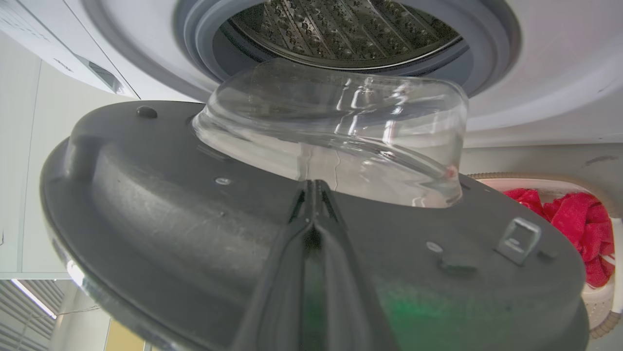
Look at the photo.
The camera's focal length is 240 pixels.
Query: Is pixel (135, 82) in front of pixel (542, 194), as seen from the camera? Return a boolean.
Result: True
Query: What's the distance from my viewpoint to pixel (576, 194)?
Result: 35.4 cm.
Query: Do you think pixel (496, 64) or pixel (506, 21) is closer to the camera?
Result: Pixel (506, 21).
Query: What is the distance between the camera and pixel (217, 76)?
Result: 32.6 cm.
